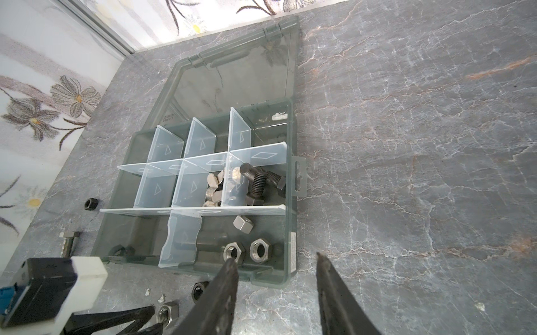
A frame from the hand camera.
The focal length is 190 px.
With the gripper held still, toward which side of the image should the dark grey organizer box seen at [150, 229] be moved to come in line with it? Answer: Right.
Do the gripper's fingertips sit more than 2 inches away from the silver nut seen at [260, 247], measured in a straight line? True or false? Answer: True.
